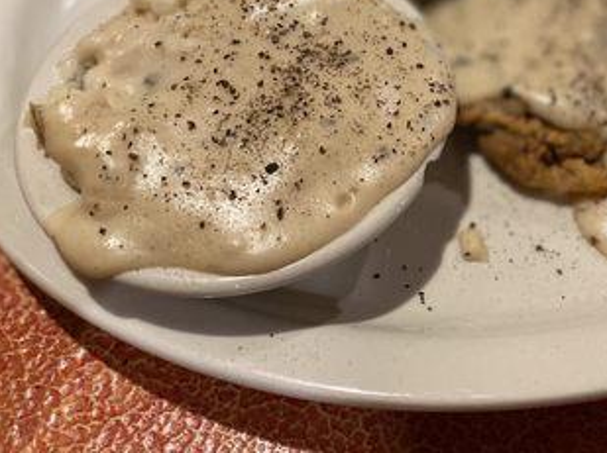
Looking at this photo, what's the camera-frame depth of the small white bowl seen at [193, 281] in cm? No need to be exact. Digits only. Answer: 39
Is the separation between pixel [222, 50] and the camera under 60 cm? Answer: Yes
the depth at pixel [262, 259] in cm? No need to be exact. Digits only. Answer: 40
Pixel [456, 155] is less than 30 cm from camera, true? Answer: No
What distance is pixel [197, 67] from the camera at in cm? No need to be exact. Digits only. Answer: 42
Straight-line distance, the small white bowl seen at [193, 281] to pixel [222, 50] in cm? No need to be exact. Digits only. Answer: 7
